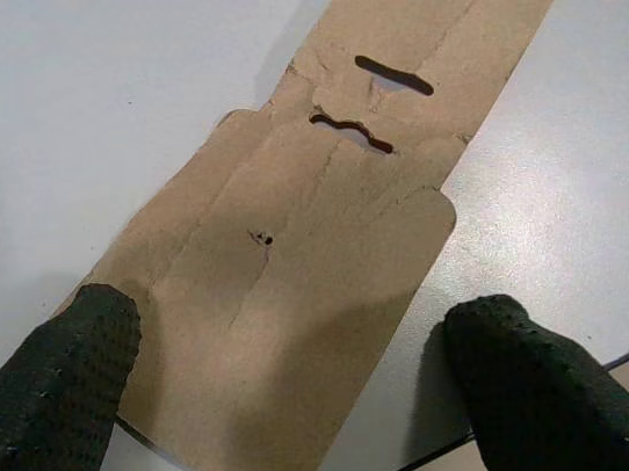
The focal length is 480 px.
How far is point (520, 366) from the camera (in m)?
0.074
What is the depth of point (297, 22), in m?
0.141
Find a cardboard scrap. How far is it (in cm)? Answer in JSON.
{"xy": [274, 266], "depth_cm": 10.7}
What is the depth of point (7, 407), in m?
0.061
